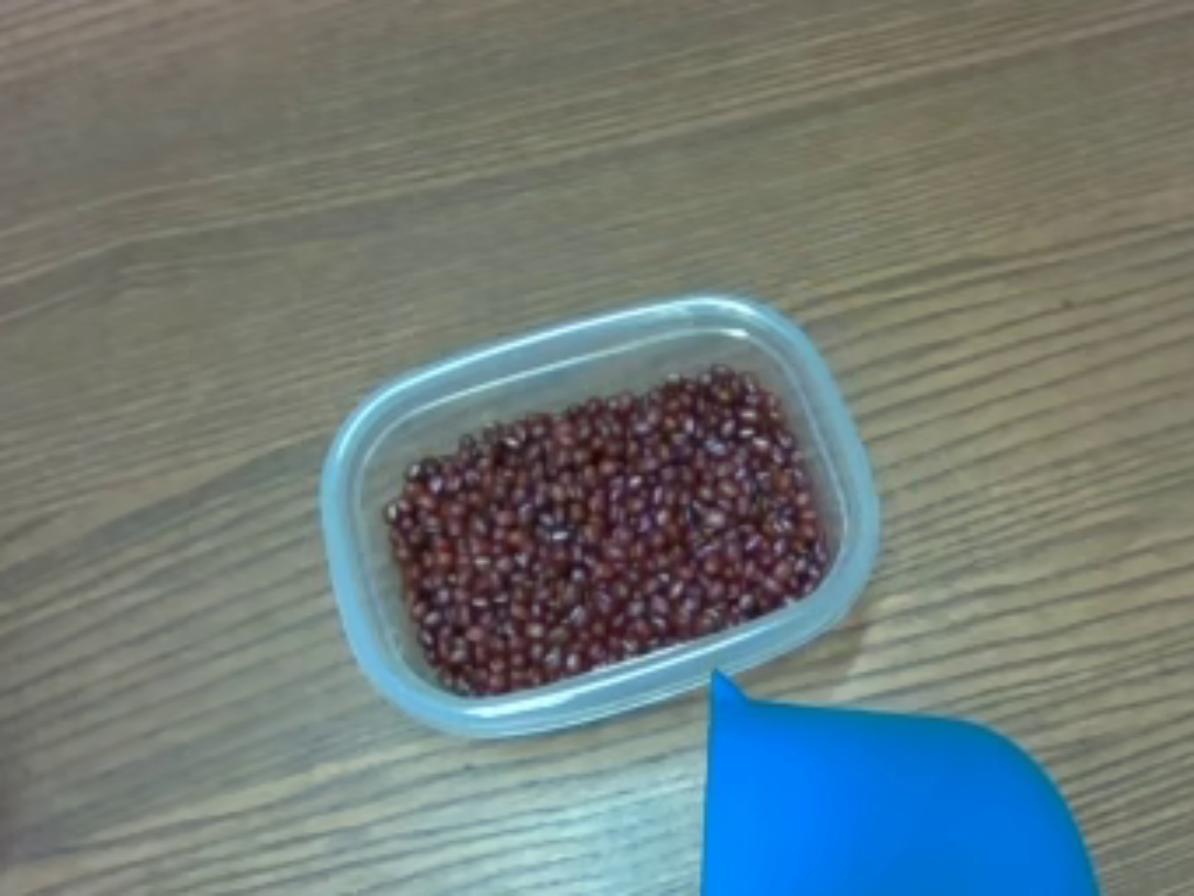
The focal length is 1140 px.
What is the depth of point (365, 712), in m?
0.393
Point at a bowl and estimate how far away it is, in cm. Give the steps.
Position in the image: (582, 358)
Endpoints: (337, 594), (857, 438)
Apparent span = sqrt((857 - 337)**2 + (594 - 438)**2) = 543 px
Actual span ~ 16.0 cm
Depth = focal length * actual span / apparent span = 1140 * 16.0 / 543 = 33.6 cm
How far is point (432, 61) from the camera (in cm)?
46.3
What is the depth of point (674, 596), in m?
0.357
